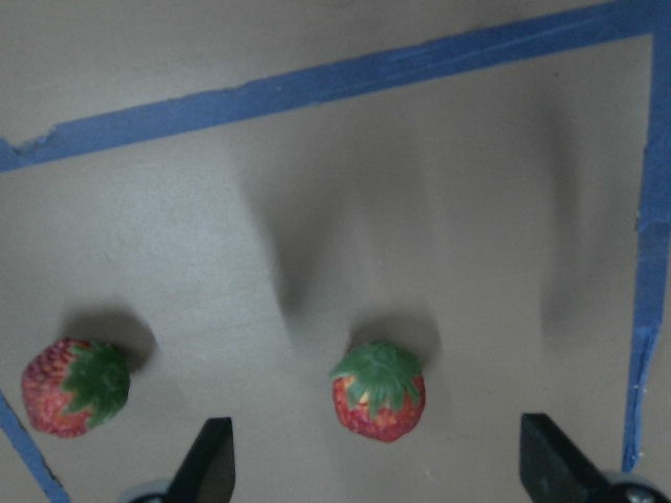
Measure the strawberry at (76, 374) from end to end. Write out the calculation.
Actual size ≈ 3.0 cm
Endpoints: (76, 340), (76, 435)
Size in pixels = 435 - 340 = 95 px
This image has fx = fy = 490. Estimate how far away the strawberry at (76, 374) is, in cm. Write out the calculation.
Distance = focal length * actual size / size in pixels = 490 * 3.0 / 95 = 15.5 cm
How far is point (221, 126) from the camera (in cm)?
14.0
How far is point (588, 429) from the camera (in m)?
0.188
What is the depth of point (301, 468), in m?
0.200
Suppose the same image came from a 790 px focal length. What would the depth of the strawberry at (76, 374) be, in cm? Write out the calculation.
Distance = focal length * actual size / size in pixels = 790 * 3.0 / 95 = 24.9 cm
